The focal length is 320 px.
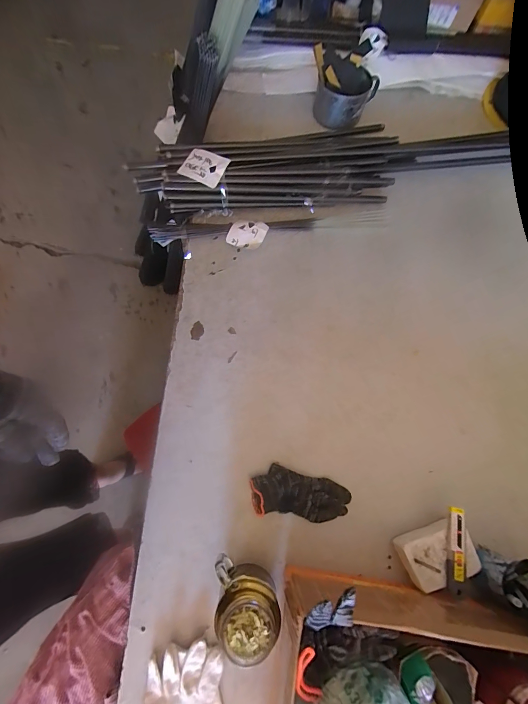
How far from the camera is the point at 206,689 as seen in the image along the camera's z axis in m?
0.462

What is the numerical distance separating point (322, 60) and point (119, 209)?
1.007 meters

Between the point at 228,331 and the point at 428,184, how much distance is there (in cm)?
60.0

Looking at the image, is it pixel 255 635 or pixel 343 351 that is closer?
pixel 255 635

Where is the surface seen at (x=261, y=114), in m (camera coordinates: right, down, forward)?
(-0.008, -0.644, 0.854)

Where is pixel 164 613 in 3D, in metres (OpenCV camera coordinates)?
(-0.157, 0.411, 0.497)

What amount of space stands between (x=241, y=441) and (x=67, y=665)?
0.435 meters

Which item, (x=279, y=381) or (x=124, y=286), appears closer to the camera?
(x=279, y=381)

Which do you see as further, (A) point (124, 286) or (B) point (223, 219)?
(A) point (124, 286)

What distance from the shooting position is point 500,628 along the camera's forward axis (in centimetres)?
40.8

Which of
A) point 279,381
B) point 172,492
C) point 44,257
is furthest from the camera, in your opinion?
point 44,257

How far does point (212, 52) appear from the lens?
605 mm

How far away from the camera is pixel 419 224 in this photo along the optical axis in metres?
0.742

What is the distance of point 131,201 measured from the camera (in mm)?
1390

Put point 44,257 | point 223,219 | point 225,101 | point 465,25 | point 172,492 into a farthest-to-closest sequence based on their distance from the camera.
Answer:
point 44,257, point 465,25, point 225,101, point 223,219, point 172,492

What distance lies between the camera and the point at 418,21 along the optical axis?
35.63 inches

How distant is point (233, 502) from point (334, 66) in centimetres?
104.6

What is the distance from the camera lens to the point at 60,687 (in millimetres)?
489

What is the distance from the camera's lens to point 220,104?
840mm

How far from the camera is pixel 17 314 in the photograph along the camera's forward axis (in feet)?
4.044

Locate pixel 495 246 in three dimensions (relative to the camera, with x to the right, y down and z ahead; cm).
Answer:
(49.9, -22.8, 68.0)

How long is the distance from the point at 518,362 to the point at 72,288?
4.829ft

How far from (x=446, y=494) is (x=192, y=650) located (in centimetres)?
48.5
